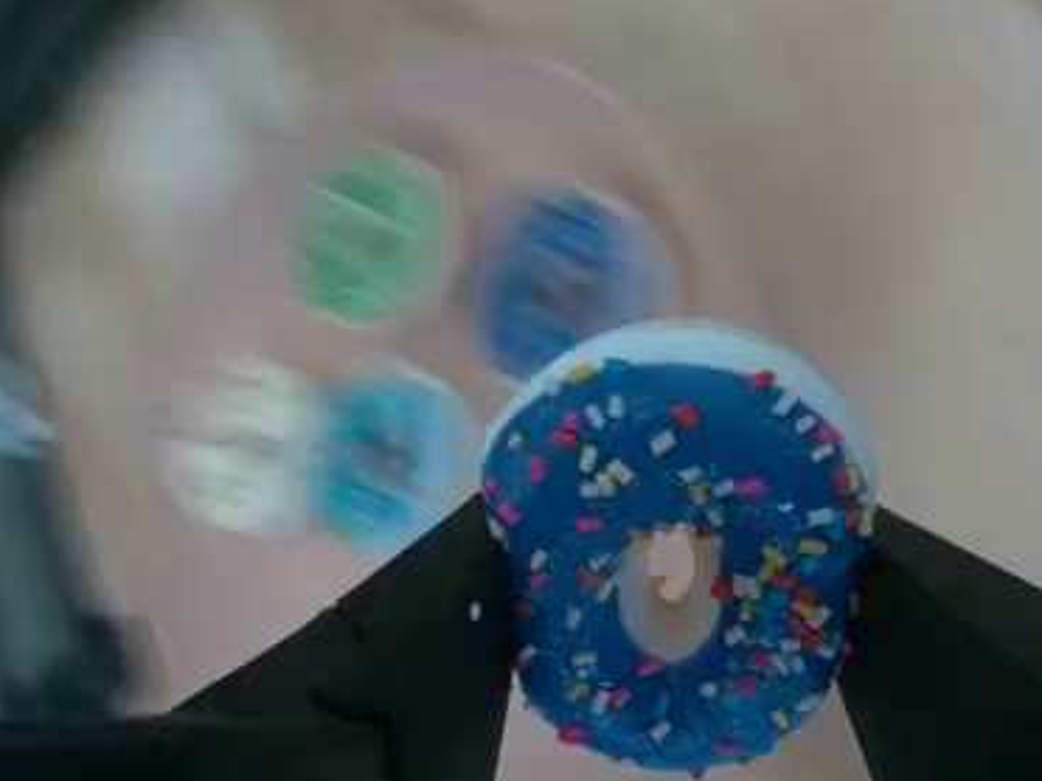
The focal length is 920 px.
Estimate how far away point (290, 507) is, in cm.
24.3
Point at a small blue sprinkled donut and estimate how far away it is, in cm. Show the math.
Pixel: (678, 493)
Opposite edges: (646, 323), (731, 762)
Size in the image = sqrt((731 - 646)**2 + (762 - 323)**2) = 447 px
Actual size ~ 4.6 cm
Depth = focal length * actual size / size in the image = 920 * 4.6 / 447 = 9.5 cm
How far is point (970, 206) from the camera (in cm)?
17.8
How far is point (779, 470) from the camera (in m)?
0.086
